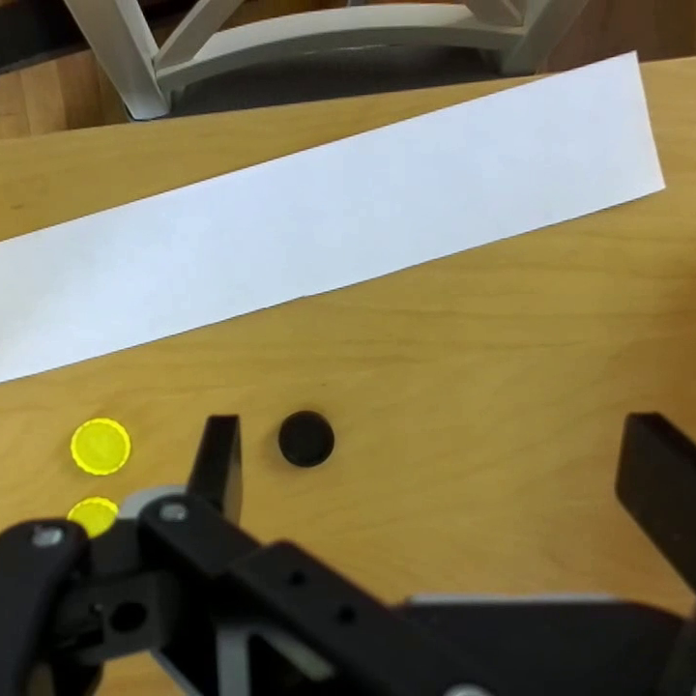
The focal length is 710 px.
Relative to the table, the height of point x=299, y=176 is 0.00 metres.
